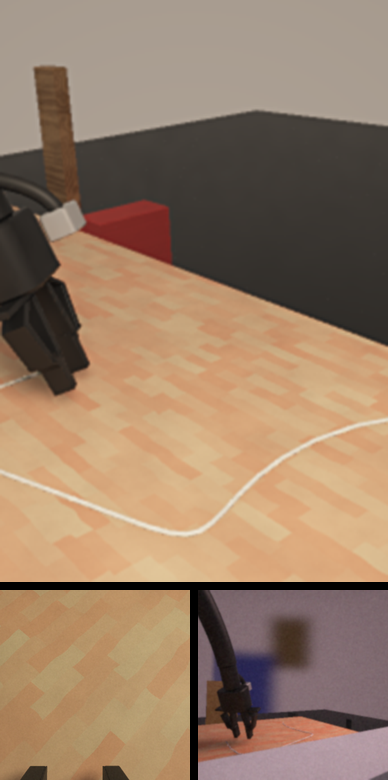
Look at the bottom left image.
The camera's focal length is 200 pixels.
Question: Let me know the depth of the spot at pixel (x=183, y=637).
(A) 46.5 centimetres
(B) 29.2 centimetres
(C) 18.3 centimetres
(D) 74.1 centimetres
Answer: C

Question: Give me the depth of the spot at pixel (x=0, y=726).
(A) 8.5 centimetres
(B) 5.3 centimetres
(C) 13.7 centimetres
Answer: C

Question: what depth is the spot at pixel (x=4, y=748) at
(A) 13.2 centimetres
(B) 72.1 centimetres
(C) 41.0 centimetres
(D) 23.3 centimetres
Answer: A

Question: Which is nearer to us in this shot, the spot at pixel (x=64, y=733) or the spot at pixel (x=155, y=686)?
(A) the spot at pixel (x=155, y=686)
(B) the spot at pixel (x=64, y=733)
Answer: B

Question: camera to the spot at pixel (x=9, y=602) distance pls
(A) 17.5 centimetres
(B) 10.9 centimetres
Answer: A

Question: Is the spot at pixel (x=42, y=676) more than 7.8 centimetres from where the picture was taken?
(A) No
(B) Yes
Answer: B

